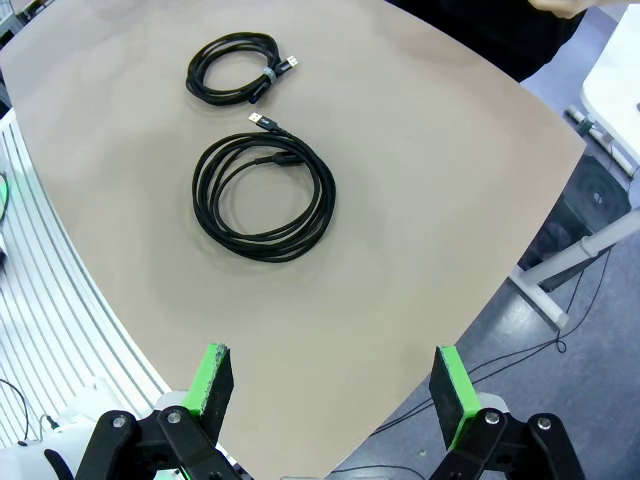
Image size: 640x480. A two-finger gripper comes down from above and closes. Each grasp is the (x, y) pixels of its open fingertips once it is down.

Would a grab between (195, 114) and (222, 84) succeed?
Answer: Yes

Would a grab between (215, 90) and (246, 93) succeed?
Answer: No

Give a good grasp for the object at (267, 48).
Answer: [[260, 62], [286, 54]]

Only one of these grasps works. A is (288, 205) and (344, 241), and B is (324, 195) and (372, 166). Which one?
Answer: A

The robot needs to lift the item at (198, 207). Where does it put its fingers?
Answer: [[290, 181], [337, 151]]

